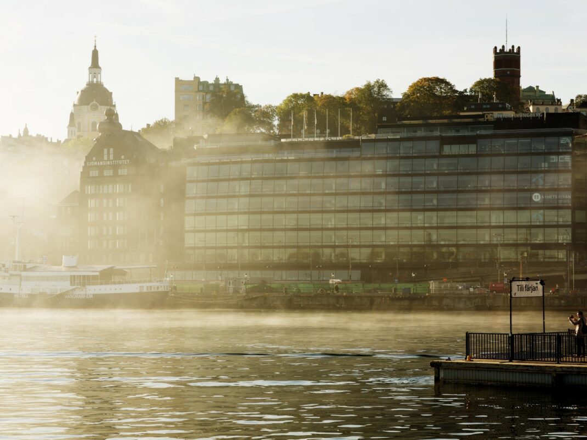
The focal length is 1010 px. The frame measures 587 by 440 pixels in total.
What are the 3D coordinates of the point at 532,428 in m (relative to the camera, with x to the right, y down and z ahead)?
(9.65, 8.44, 40.66)

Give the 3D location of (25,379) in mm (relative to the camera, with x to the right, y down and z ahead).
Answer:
(-15821, 9407, 59716)

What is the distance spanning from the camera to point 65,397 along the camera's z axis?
51300 mm

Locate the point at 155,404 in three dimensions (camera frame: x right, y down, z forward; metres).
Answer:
(-6.57, 8.82, 48.25)

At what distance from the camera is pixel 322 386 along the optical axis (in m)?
55.0

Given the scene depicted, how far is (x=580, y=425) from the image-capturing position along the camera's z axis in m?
41.0

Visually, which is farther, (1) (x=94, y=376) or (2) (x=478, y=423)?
(1) (x=94, y=376)

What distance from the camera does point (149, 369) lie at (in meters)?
65.6

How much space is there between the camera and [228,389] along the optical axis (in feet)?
179

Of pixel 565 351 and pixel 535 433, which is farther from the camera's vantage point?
pixel 565 351

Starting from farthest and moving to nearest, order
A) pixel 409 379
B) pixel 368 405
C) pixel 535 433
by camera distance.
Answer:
pixel 409 379, pixel 368 405, pixel 535 433

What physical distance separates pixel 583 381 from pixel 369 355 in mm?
26371

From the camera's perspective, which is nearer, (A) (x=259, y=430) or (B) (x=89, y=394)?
(A) (x=259, y=430)

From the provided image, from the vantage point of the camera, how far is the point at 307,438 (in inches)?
1512

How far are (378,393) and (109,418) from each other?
14563mm

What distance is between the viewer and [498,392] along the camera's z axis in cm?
5031

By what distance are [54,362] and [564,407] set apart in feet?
126

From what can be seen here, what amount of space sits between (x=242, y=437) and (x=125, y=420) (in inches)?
273

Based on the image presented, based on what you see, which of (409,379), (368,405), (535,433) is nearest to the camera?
(535,433)

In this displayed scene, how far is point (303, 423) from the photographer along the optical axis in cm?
4194

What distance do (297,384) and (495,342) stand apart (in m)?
13.3

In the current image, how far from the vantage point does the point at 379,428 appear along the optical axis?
40.5m

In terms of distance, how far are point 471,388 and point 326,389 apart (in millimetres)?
7635
